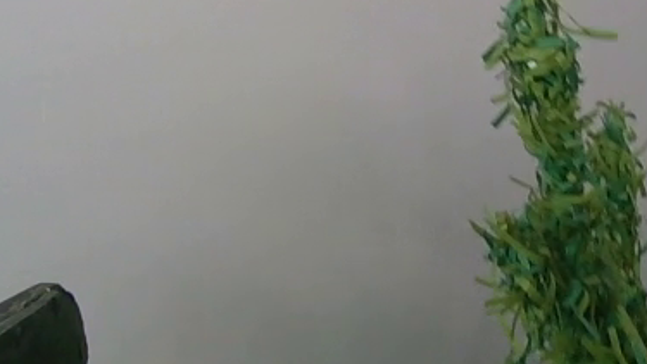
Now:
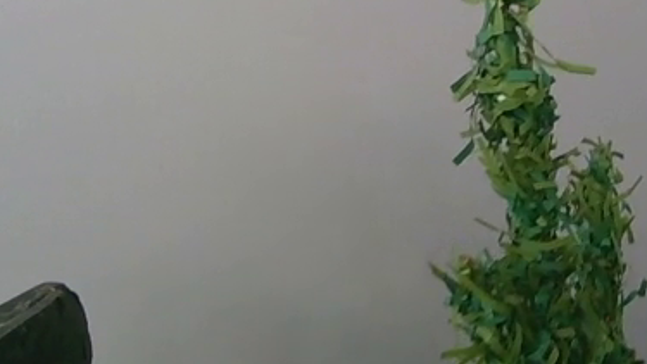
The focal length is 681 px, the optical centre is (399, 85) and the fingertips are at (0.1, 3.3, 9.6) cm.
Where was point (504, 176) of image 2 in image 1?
[536, 137]
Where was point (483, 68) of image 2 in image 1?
[514, 37]
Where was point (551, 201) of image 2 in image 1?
[579, 158]
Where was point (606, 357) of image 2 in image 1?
[630, 301]
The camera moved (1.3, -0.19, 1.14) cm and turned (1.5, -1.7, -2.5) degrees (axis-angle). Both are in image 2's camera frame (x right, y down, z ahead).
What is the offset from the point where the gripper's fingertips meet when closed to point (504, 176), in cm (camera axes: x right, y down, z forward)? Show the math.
In image 1: (536, 137)
Lens distortion: small
Corrected for the turn = (536, 137) rotated by (-1.5, 1.7, 2.5) degrees = (555, 162)
Parallax in x = 555 - 504 = 51 px
Pixels from centre = 555 - 399 = 156 px
Depth = (focal length × move right - pixels from centre × move ahead) / parallax = (681 × 1.3 - 156 × 1.14) / 51 = (885.3 - 177.84) / 51 = 707.46 / 51 = 13.9 cm
Right of the camera = (x - centre x) × depth / focal length = (504 - 399) × 13.9 / 681 = 2.1 cm
Down from the camera = (y - centre y) × depth / focal length = (176 - 85) × 13.9 / 681 = 1.9 cm
From the fingertips = (right, down, depth) - fingertips = (2.1, 1.9, 13.9) - (0.1, 3.3, 9.6) = (2.0, -1.4, 4.3) cm
Is that point where the fingertips would close? no
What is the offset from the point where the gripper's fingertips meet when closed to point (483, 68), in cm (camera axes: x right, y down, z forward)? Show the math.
In image 1: (514, 37)
Lens distortion: small
Corrected for the turn = (514, 37) rotated by (-1.5, 1.7, 2.5) degrees = (536, 60)
Parallax in x = 536 - 483 = 53 px
Pixels from centre = 536 - 399 = 137 px
Depth = (focal length × move right - pixels from centre × move ahead) / parallax = (681 × 1.3 - 137 × 1.14) / 53 = (885.3 - 156.18) / 53 = 729.12 / 53 = 13.8 cm
Right of the camera = (x - centre x) × depth / focal length = (483 - 399) × 13.8 / 681 = 1.7 cm
Down from the camera = (y - centre y) × depth / focal length = (68 - 85) × 13.8 / 681 = -0.3 cm
From the fingertips = (right, down, depth) - fingertips = (1.7, -0.3, 13.8) - (0.1, 3.3, 9.6) = (1.6, -3.6, 4.2) cm
Is that point where the fingertips would close? no
